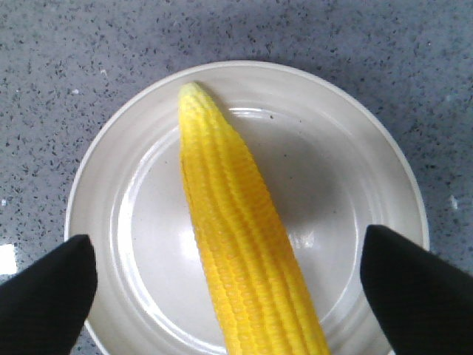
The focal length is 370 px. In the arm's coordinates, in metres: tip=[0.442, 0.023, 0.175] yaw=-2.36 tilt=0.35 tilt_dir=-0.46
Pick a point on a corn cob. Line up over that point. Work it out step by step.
Corn cob: pixel (263, 306)
Spot straight below the gripper: (239, 222)
Gap right in the image ~ 0.011 m
Gap up in the image ~ -0.037 m
Image right, in the arm's axes = (cos(yaw), sin(yaw)) = (cos(-2.36), sin(-2.36)) = (-0.710, -0.704)
Image up, in the arm's axes = (-sin(yaw), cos(yaw)) = (0.704, -0.710)
Move = gap right * image right + gap up * image up = 0.011 * (-0.710, -0.704) + (-0.037) * (0.704, -0.710) = (-0.034, 0.019) m
Target = tip + move = (0.442, 0.023) + (-0.034, 0.019) = (0.408, 0.042) m
Distance to move = sqrt((-0.034)**2 + 0.019**2) = 0.039 m
Lined up before the move (within 0.02 m)? 0.039 >= 0.02, so no
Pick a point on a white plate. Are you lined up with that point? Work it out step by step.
White plate: pixel (338, 177)
Spot straight below the gripper: (239, 222)
Gap right in the image ~ 0.054 m
Gap up in the image ~ 0.017 m
Image right, in the arm's axes = (cos(yaw), sin(yaw)) = (cos(-2.36), sin(-2.36)) = (-0.710, -0.704)
Image up, in the arm's axes = (-sin(yaw), cos(yaw)) = (0.704, -0.710)
Move = gap right * image right + gap up * image up = 0.054 * (-0.710, -0.704) + 0.017 * (0.704, -0.710) = (-0.026, -0.050) m
Target = tip + move = (0.442, 0.023) + (-0.026, -0.050) = (0.416, -0.027) m
Distance to move = sqrt((-0.026)**2 + (-0.050)**2) = 0.056 m
Lined up (within 0.02 m)? 0.056 >= 0.02, so no
